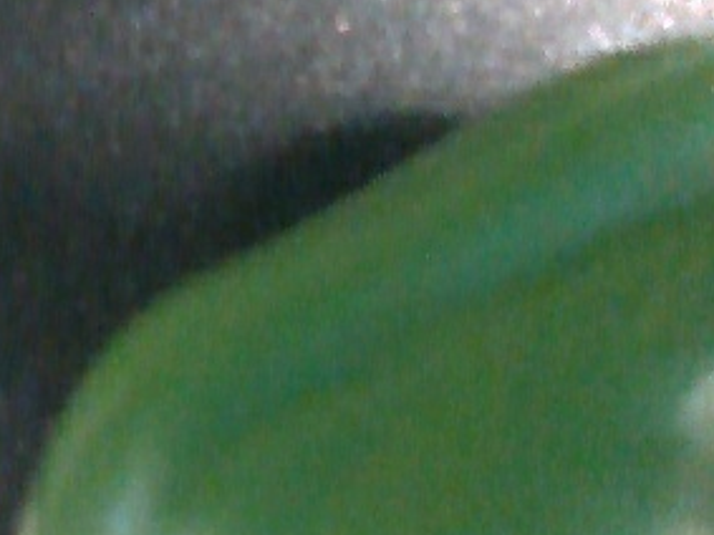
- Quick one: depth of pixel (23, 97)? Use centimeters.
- ~9.6 cm
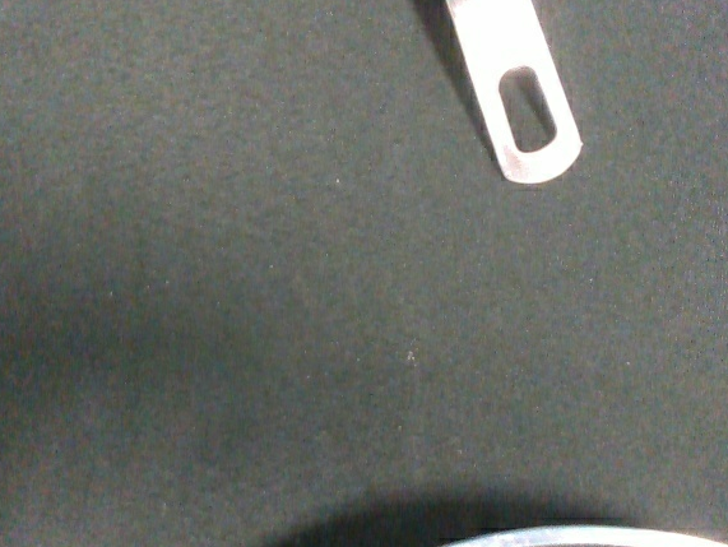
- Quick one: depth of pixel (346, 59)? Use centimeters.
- ~22.9 cm
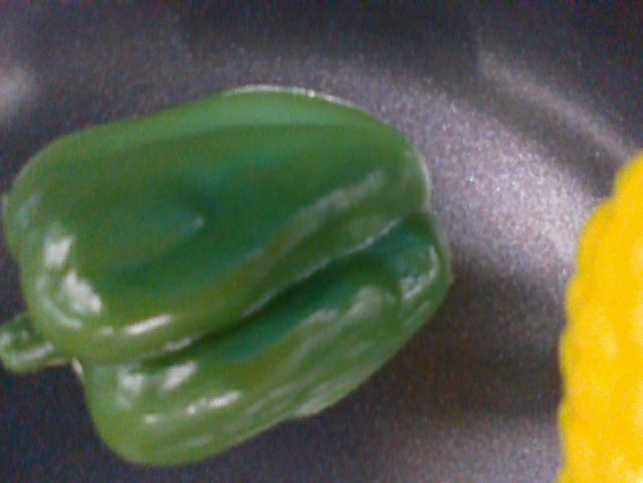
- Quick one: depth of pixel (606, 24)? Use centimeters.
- ~9.9 cm
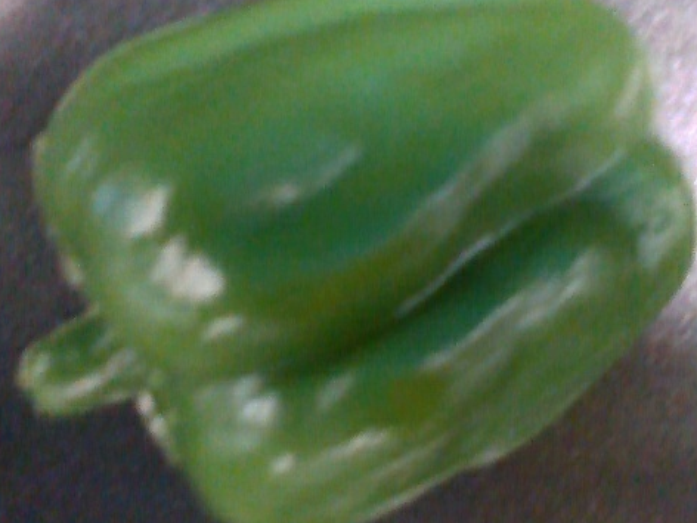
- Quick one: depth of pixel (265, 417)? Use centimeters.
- ~7.1 cm
